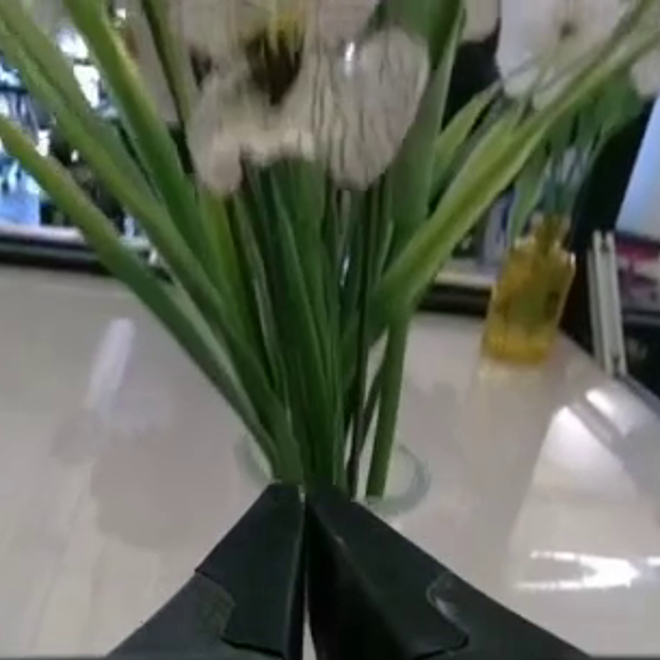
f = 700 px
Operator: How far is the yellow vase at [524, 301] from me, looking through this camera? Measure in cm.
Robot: around 65 centimeters
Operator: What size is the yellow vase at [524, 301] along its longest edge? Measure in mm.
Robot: around 140 millimeters
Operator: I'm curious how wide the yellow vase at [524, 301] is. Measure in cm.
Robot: around 6 centimeters
